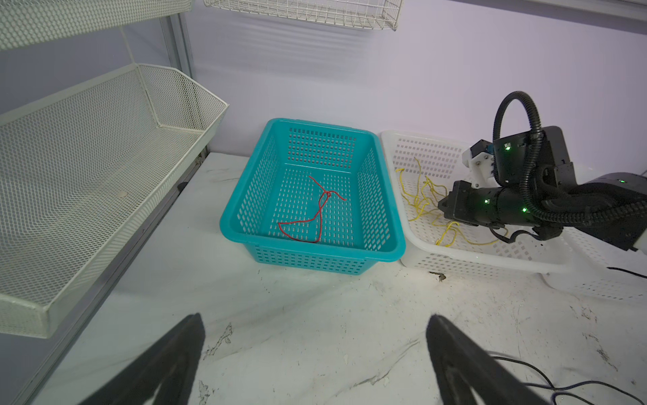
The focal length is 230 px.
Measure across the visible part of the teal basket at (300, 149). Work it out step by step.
True size ≈ 26.0 cm
Opposite edges: (236, 186), (396, 206)
Apparent size = √((396 - 236)² + (206 - 186)²) = 161 px
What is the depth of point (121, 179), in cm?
31.6
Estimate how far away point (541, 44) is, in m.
0.444
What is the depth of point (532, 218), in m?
0.298
